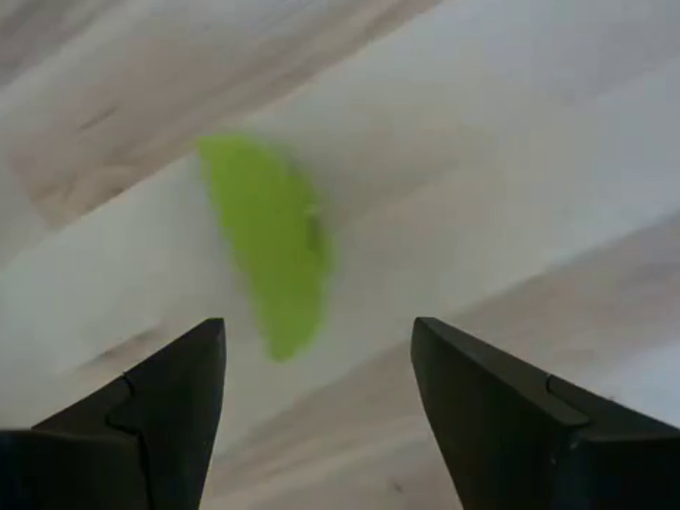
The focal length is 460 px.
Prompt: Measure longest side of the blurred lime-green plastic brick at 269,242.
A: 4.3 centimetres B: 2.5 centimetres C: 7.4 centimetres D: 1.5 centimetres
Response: C: 7.4 centimetres

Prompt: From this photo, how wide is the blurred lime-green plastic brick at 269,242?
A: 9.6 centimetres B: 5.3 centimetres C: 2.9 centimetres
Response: C: 2.9 centimetres

